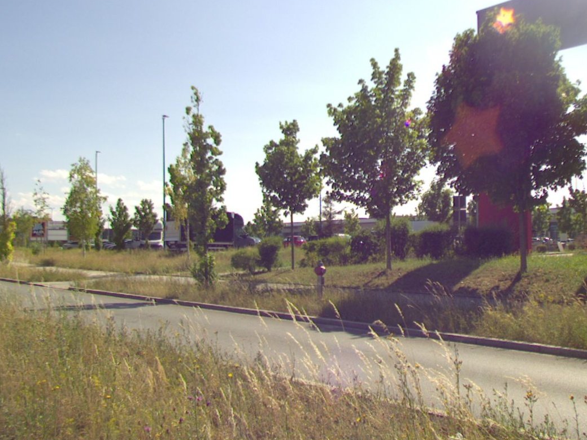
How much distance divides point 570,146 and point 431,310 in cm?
835

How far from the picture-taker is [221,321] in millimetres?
12023

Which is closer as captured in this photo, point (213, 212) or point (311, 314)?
point (311, 314)

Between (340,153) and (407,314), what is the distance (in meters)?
9.59

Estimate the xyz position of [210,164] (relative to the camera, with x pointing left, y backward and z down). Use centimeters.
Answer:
(243, -1698, -161)

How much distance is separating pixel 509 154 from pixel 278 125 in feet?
38.8

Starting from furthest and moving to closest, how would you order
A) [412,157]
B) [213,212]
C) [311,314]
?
1. [412,157]
2. [213,212]
3. [311,314]

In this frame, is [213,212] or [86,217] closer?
[213,212]

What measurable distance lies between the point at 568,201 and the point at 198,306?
21.7 m

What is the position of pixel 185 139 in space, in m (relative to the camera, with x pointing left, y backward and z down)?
(3.19, -17.24, -2.34)

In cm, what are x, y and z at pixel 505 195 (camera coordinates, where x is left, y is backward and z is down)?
(-664, -1718, -75)

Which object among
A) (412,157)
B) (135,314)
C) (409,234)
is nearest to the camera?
(135,314)

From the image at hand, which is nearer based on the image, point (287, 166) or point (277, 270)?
point (287, 166)

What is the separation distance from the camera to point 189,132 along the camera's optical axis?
56.6 feet

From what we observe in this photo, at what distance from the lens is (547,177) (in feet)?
50.8

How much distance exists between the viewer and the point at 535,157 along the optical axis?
15.6 m

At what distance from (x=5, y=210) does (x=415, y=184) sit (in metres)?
21.2

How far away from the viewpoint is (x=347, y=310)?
463 inches

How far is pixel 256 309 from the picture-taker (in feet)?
43.7

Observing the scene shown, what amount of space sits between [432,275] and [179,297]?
846 cm

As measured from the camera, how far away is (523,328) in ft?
29.2

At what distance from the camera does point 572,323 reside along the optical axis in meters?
8.33

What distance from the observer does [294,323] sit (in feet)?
38.6
